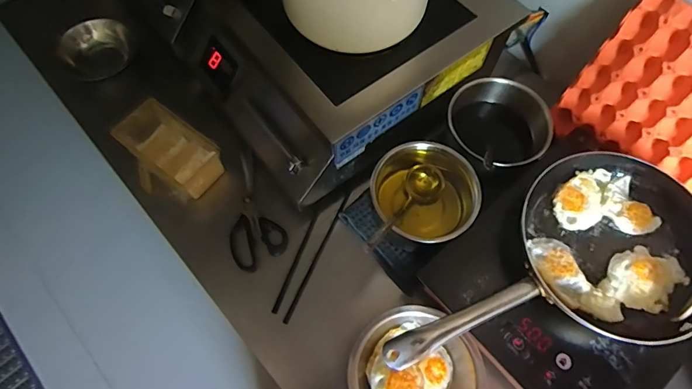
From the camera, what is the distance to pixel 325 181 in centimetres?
68.7

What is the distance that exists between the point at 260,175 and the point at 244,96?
0.15 m

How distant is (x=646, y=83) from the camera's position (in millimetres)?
683

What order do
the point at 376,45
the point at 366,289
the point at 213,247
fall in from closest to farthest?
1. the point at 376,45
2. the point at 213,247
3. the point at 366,289

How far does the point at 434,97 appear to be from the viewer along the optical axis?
0.73 meters

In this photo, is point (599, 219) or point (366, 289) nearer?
point (599, 219)

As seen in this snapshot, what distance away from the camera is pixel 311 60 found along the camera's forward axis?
0.77 m

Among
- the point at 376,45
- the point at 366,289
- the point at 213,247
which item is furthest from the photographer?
the point at 366,289

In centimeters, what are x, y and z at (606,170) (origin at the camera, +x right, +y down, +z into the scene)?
(42.3, -3.8, 67.5)

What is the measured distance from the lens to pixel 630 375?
57.9 cm

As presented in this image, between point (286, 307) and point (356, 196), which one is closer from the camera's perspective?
point (286, 307)

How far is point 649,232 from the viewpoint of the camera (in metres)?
0.65

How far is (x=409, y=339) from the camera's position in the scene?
0.53 metres

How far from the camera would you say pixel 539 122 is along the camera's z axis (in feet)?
2.37

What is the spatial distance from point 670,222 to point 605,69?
274 mm

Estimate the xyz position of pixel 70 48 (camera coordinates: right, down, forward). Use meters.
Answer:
(-0.557, -0.296, 0.842)

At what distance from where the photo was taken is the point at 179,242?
28.02 inches

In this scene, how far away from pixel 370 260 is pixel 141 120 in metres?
0.52

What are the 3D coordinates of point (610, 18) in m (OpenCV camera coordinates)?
(0.466, -0.310, 0.733)

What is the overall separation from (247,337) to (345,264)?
0.715ft

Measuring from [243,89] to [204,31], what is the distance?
0.16 m

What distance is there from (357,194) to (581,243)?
1.244 ft

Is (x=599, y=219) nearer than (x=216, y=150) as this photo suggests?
Yes
